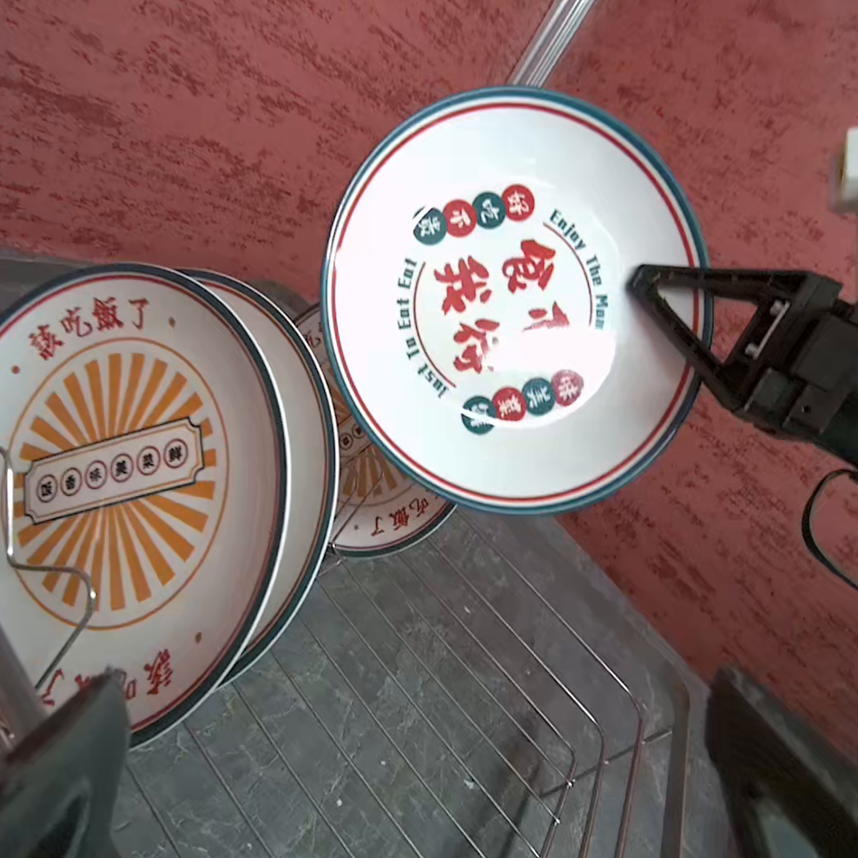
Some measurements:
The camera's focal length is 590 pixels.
Is the dish rack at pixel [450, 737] to your left, gripper-wise? Write 1 for yes and 0 for no.
Answer:
0
The lettered plate at pixel [392, 513], left or right of the fingertips, and how much? (Unit: centimetres) Use signs: + is right.
Answer:
-1.3
What forward advance puts the fingertips level with the lettered plate at pixel [392, 513]? (Unit: centimetres)
Answer:
24.6
My fingers vs the round white red-lettered plate at pixel [519, 386]: how far apart, left to right? (Unit: centimetres) Count right as positive.
Answer:
+5.6
What's the approach distance from the fingertips to the dish rack? (Unit: centimetres)
Answer:
17.5
